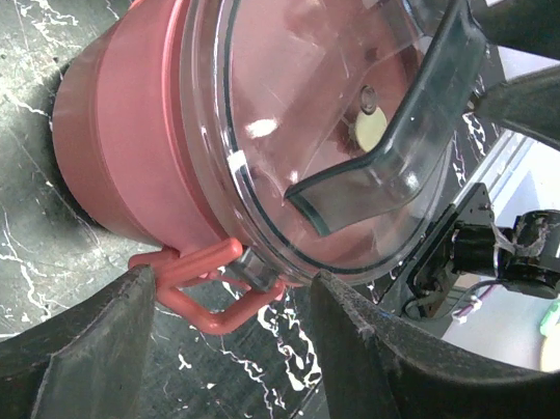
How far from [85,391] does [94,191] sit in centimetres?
16.6

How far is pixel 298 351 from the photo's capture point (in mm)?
420

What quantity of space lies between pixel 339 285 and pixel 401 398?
0.184ft

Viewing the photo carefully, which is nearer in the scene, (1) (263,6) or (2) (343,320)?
(2) (343,320)

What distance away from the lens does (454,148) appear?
589mm

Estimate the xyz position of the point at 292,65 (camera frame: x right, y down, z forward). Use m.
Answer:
(0.004, -0.052, 0.166)

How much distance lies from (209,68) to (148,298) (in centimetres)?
7.3

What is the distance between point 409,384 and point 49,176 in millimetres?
262

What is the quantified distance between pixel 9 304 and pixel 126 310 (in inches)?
7.72

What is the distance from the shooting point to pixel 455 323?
0.615m

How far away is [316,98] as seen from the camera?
0.573 ft

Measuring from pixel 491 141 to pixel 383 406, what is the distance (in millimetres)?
655

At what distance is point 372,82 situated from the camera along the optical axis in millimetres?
191

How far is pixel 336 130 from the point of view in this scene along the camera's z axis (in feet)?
0.587

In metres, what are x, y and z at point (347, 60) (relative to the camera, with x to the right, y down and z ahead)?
(0.026, -0.059, 0.183)

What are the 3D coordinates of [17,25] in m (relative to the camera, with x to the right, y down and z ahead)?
(-0.154, -0.109, 0.252)

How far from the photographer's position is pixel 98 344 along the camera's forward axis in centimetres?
8.5

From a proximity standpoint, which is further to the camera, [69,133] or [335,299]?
[69,133]

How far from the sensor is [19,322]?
25.7 cm

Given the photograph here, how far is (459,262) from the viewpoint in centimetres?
57.0

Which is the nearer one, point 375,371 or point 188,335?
point 375,371

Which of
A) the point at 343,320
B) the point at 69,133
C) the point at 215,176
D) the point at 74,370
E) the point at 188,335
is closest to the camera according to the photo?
the point at 74,370

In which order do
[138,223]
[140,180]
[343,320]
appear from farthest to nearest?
[138,223] → [140,180] → [343,320]
